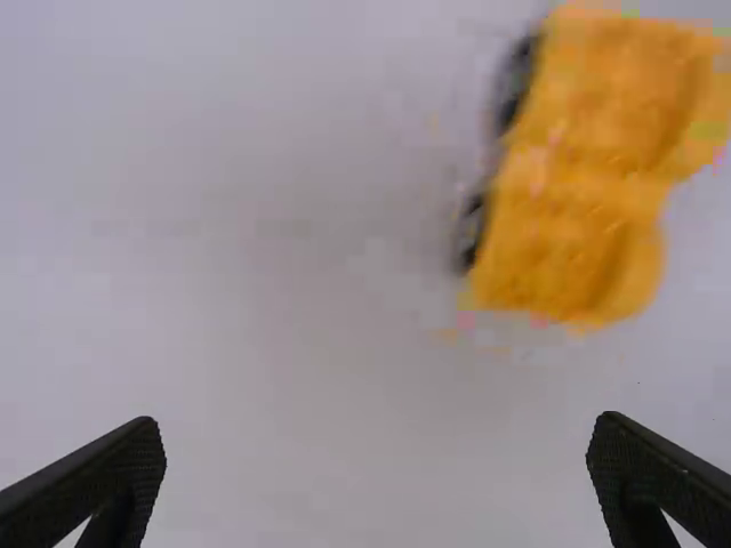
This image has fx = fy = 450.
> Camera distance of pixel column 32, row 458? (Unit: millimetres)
Approx. 215 millimetres.
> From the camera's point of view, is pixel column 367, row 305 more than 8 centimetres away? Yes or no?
Yes.
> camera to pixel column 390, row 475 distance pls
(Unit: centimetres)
Approx. 20.2 centimetres.
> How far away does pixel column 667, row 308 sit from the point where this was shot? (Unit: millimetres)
Approx. 164 millimetres.
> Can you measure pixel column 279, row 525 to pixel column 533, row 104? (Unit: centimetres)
Approx. 21.6 centimetres.
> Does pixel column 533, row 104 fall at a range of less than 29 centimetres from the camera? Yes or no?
Yes.
